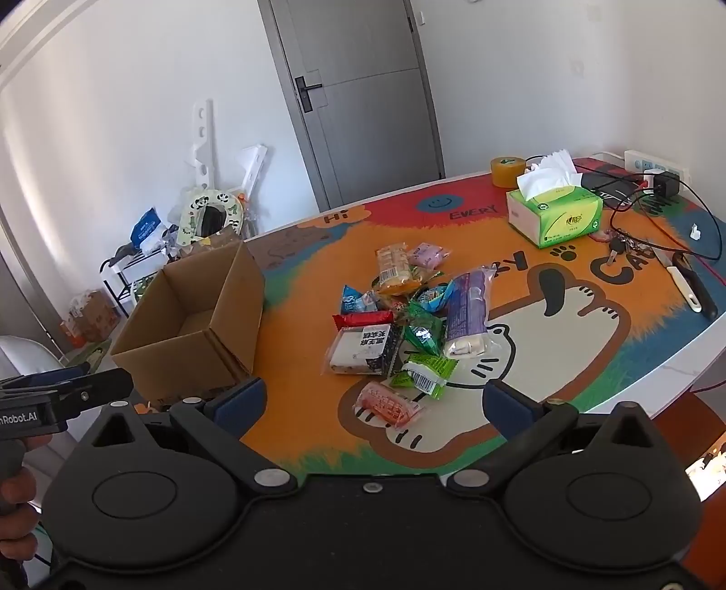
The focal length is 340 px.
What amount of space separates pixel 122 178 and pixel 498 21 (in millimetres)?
2228

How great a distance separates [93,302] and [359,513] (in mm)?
2799

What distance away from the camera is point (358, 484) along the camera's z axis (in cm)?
5.6

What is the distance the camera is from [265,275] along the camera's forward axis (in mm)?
570

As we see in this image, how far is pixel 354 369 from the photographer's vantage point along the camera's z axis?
333mm

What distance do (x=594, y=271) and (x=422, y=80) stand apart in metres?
1.897

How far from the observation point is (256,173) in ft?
5.748

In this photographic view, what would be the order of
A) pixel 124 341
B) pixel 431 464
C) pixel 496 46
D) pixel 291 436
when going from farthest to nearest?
pixel 496 46 > pixel 124 341 > pixel 291 436 > pixel 431 464

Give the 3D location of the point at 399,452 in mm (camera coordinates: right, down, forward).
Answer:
(22, 129, 266)

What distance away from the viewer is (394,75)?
5.624 ft

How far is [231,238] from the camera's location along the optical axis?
1767 mm

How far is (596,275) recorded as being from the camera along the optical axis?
375mm

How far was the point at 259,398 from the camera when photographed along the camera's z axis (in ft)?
0.397

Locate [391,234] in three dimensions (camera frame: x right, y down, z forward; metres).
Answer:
(0.033, -0.111, 0.578)

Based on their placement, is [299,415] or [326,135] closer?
[299,415]

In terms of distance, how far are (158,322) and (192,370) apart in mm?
158

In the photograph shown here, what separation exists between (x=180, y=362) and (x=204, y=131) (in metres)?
1.864

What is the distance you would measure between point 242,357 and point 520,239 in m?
0.416

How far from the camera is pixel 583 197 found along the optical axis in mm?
417

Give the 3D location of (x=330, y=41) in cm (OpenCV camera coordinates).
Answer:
(-24.1, -148.4, 152.8)

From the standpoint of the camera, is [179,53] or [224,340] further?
[179,53]

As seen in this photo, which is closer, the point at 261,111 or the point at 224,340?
the point at 224,340

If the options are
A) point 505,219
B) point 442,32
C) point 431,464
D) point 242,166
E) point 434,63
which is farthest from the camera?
point 242,166
